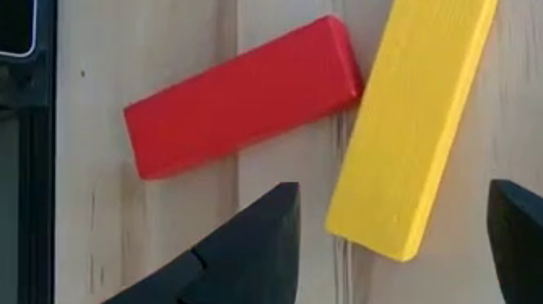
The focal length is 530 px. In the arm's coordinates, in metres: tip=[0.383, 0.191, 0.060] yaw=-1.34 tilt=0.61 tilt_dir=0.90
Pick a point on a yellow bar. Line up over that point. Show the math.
Yellow bar: at (413, 106)
Going straight down, the gripper lands at: (464, 189)
Error right in the image ≈ -0.012 m
Error up in the image ≈ 0.026 m
Image right, in the arm's axes = (cos(yaw), sin(yaw)) = (cos(-1.34), sin(-1.34)) = (0.229, -0.973)
Image up, in the arm's axes = (-sin(yaw), cos(yaw)) = (0.973, 0.229)
Move = error right × image right + error up × image up = -0.012 × (0.229, -0.973) + 0.026 × (0.973, 0.229) = (0.023, 0.018) m
New position = tip + move = (0.383, 0.191) + (0.023, 0.018) = (0.406, 0.209) m
Distance to move = √(0.023² + 0.018²) = 0.029 m
Already lined up (within 0.02 m)? 0.029 ≥ 0.02, so no
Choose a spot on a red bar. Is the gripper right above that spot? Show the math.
Red bar: at (244, 96)
Going straight down, the gripper lands at: (464, 189)
Error right in the image ≈ -0.072 m
Error up in the image ≈ 0.031 m
Image right, in the arm's axes = (cos(yaw), sin(yaw)) = (cos(-1.34), sin(-1.34)) = (0.229, -0.973)
Image up, in the arm's axes = (-sin(yaw), cos(yaw)) = (0.973, 0.229)
Move = error right × image right + error up × image up = -0.072 × (0.229, -0.973) + 0.031 × (0.973, 0.229) = (0.014, 0.077) m
New position = tip + move = (0.383, 0.191) + (0.014, 0.077) = (0.397, 0.268) m
Distance to move = √(0.014² + 0.077²) = 0.078 m
Lined up (within 0.02 m)? 0.078 ≥ 0.02, so no
